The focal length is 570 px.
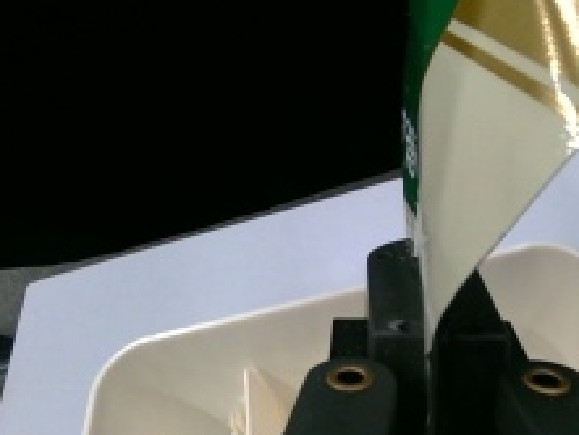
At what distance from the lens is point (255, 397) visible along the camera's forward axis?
0.283 m

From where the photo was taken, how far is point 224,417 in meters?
0.325

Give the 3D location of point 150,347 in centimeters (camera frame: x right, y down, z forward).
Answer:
(-6.6, 6.3, 28.1)

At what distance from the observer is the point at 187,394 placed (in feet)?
1.007

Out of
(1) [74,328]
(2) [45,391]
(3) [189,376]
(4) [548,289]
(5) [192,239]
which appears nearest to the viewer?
(4) [548,289]

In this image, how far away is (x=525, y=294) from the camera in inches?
11.04

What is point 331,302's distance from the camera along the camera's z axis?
269 mm

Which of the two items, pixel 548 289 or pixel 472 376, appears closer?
pixel 472 376

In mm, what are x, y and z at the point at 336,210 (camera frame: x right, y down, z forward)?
(38, -5, 449)

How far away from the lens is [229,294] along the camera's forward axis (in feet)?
1.363

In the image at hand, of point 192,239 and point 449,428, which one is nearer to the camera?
point 449,428

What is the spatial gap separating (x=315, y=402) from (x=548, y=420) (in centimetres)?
2.6

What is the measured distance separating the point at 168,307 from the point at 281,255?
8.9 centimetres

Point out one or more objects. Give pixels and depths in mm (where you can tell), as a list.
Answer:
- pouch (485, 127)
- tray (184, 389): 304 mm

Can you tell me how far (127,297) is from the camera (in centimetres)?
44.0

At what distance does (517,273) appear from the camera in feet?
0.901

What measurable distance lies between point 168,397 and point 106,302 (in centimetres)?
15.9
